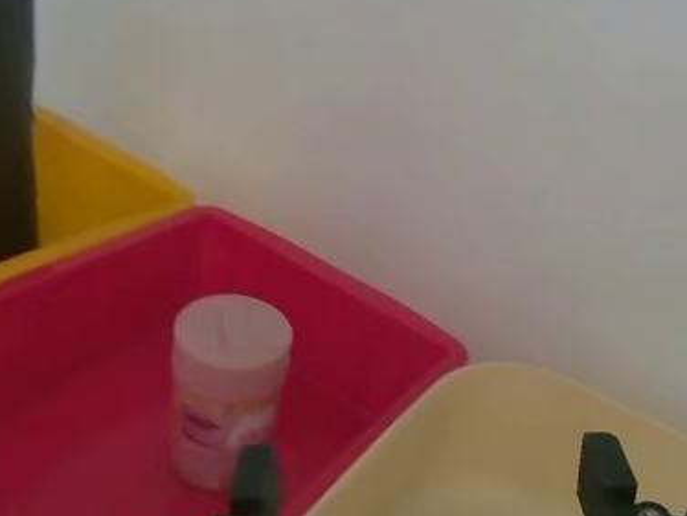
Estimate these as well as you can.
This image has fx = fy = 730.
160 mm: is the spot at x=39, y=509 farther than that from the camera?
Yes.
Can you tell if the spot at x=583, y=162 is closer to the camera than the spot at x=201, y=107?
Yes.
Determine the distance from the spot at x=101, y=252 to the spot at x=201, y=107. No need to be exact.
170 mm.
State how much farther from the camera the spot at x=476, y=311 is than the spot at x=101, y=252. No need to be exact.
65 mm.
